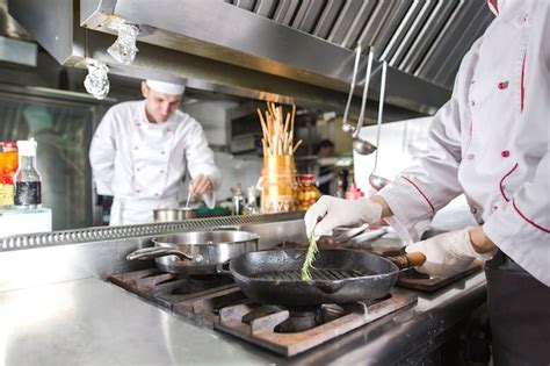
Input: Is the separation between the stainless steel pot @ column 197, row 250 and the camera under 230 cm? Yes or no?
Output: yes
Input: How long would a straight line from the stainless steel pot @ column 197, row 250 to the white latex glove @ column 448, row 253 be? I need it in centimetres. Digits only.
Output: 53
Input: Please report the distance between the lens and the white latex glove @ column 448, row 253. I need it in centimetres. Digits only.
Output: 113
